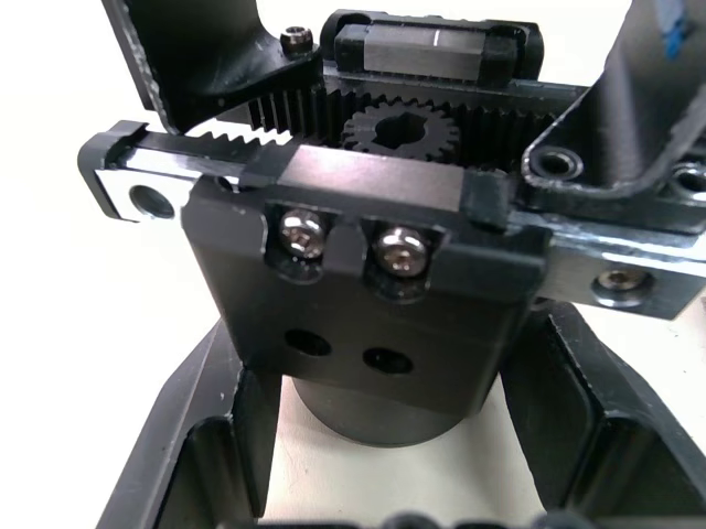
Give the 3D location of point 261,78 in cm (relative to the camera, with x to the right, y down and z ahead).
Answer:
(-1.3, -2.8, 6.4)

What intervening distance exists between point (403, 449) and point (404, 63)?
0.072m

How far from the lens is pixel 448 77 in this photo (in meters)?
0.065

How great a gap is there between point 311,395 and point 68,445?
2.07 inches

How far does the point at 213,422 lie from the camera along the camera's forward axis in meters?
0.057

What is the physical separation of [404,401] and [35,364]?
9.0cm

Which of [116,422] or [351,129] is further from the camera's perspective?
[116,422]

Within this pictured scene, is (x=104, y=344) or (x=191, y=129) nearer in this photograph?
(x=191, y=129)

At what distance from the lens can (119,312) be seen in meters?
0.107

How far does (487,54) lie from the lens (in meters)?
0.061

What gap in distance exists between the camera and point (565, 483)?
0.062 metres

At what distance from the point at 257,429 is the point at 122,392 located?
0.044 m

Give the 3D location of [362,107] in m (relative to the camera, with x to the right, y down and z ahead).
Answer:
(0.002, -0.024, 0.068)

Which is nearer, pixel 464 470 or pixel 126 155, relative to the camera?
pixel 126 155

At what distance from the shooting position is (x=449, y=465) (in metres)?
0.086

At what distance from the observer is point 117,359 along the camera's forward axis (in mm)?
99

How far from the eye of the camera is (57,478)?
0.083 meters

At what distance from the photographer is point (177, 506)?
0.172 feet

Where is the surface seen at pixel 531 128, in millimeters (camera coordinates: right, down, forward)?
(27, -20, 64)

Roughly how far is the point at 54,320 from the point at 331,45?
0.094 meters
